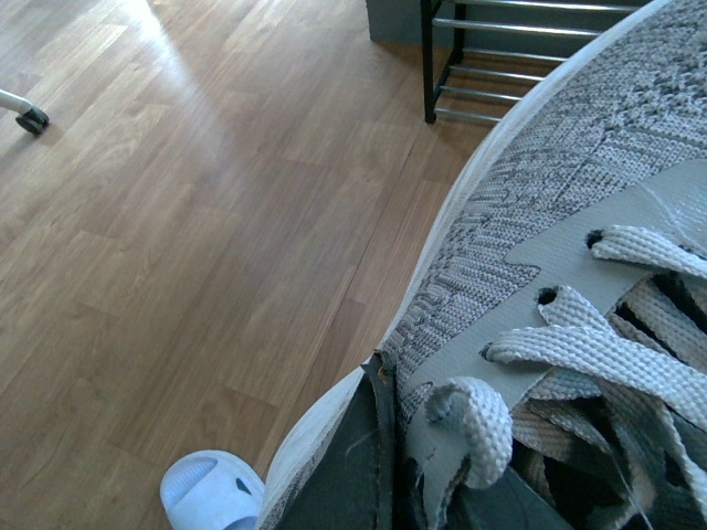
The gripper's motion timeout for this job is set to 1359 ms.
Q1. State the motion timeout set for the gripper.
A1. The gripper's motion timeout is 1359 ms.

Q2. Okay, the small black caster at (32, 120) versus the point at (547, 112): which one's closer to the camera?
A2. point at (547, 112)

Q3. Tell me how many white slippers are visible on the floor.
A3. There is one white slipper on the floor.

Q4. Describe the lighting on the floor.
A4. Daylight with a soft glare at upper left.

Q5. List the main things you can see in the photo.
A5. A grey knit shoe with laces, a white slipper, a metal rack, a black caster and a wood-look floor are in view.

